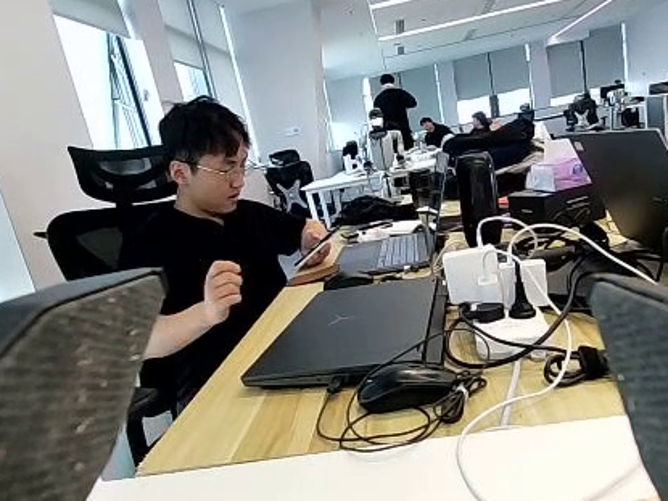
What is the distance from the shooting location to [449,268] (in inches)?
27.82

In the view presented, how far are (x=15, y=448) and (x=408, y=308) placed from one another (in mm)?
708

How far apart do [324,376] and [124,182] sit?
90.9 cm

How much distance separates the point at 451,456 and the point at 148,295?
386mm

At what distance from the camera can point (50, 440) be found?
0.07 m

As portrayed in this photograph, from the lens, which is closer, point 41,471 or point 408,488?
point 41,471

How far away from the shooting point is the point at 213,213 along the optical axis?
127.4cm

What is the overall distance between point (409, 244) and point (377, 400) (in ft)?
2.60

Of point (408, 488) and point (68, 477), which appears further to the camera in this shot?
point (408, 488)

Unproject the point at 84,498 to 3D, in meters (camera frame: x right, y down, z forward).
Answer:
(-0.036, 0.036, 0.073)

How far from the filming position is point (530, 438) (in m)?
0.41

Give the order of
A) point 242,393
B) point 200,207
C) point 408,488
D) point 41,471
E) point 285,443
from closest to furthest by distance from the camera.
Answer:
point 41,471 → point 408,488 → point 285,443 → point 242,393 → point 200,207

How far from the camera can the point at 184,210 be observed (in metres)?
1.26

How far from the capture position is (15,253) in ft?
4.48

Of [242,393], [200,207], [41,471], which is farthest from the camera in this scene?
[200,207]

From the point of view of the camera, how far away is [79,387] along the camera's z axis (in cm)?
7.2

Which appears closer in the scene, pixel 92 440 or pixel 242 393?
pixel 92 440

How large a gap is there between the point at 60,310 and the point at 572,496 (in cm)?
37.8

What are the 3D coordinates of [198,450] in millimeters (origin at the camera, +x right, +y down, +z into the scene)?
(-145, 216, 533)

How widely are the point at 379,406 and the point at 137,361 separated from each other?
1.501 ft

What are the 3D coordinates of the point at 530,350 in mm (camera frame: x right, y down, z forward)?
(222, 112, 527)

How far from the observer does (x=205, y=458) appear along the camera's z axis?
0.52 metres

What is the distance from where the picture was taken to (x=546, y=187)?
1177 millimetres
